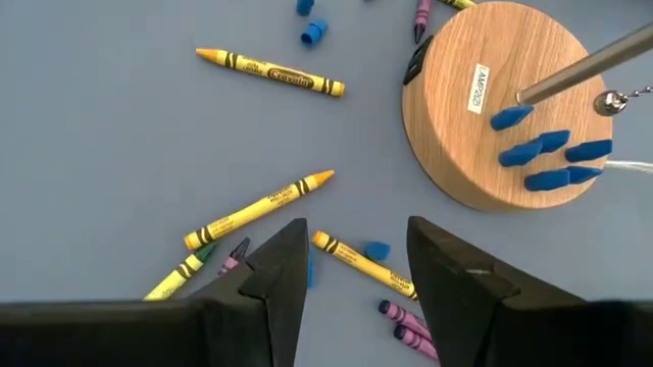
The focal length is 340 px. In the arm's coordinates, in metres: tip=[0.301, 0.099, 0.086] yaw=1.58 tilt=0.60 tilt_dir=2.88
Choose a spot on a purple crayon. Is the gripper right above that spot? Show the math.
Purple crayon: pixel (391, 310)
Going straight down, the gripper lands at: (316, 247)
Error right in the picture ~ 0.044 m
Error up in the picture ~ -0.036 m
Picture right, in the arm's axes = (cos(yaw), sin(yaw)) = (cos(1.58), sin(1.58)) = (-0.009, 1.000)
Picture up, in the arm's axes = (-sin(yaw), cos(yaw)) = (-1.000, -0.009)
Move = error right * picture right + error up * picture up = 0.044 * (-0.009, 1.000) + (-0.036) * (-1.000, -0.009) = (0.036, 0.044) m
Target = tip + move = (0.301, 0.099) + (0.036, 0.044) = (0.337, 0.143) m
Distance to move = sqrt(0.036**2 + 0.044**2) = 0.057 m
Lined up (within 0.02 m)? 0.057 >= 0.02, so no
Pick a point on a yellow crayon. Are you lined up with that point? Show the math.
Yellow crayon: pixel (228, 59)
Going straight down, the gripper lands at: (316, 247)
Error right in the picture ~ -0.056 m
Error up in the picture ~ 0.110 m
Picture right, in the arm's axes = (cos(yaw), sin(yaw)) = (cos(1.58), sin(1.58)) = (-0.009, 1.000)
Picture up, in the arm's axes = (-sin(yaw), cos(yaw)) = (-1.000, -0.009)
Move = error right * picture right + error up * picture up = -0.056 * (-0.009, 1.000) + 0.110 * (-1.000, -0.009) = (-0.109, -0.057) m
Target = tip + move = (0.301, 0.099) + (-0.109, -0.057) = (0.192, 0.042) m
Distance to move = sqrt((-0.109)**2 + (-0.057)**2) = 0.123 m
Lined up (within 0.02 m)? 0.123 >= 0.02, so no
